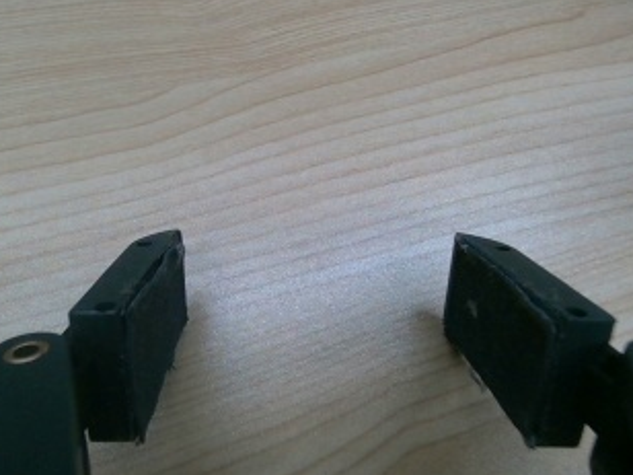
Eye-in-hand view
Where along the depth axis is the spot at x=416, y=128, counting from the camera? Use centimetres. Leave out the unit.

14.2

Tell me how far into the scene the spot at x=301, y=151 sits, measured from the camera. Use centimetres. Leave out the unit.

13.4

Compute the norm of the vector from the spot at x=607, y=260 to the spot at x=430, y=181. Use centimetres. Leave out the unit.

4.9

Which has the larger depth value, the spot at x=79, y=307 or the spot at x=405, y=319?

spot at x=405, y=319

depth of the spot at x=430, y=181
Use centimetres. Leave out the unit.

13.2

